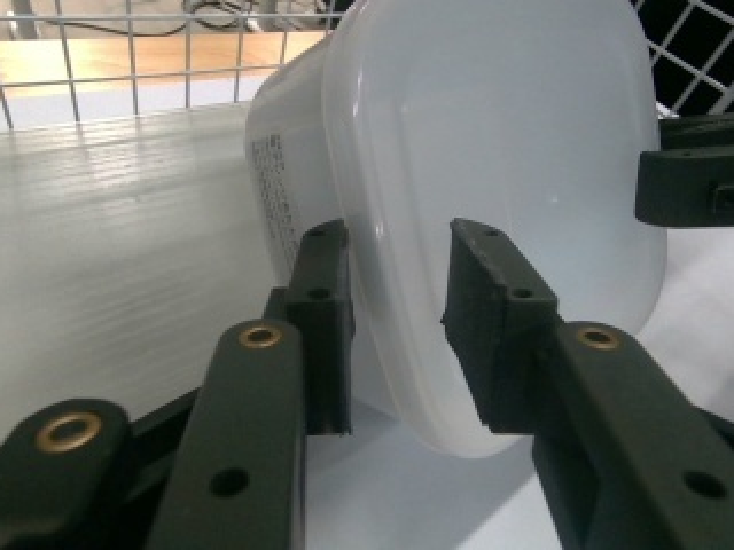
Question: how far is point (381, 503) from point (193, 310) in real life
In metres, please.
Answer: 0.089 metres.

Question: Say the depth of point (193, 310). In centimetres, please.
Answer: 17.1 centimetres.

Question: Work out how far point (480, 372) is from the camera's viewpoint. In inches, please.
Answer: 3.5 inches.

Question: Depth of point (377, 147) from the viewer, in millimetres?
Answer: 108 millimetres.

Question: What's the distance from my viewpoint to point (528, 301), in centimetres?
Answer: 7.7 centimetres.

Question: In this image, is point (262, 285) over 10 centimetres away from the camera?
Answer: Yes.

